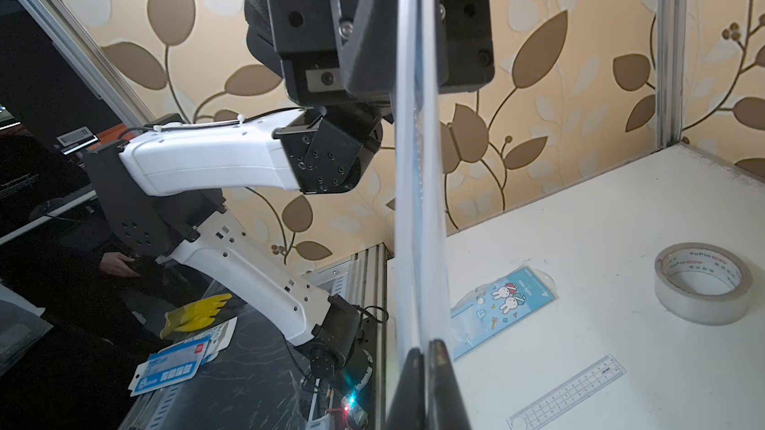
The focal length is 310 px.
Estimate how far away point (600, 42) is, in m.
0.636
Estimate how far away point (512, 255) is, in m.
0.609
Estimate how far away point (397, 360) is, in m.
0.530
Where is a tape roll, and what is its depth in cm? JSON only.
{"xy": [702, 278], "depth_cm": 43.2}
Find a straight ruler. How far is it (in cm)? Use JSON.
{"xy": [605, 371], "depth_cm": 39.4}
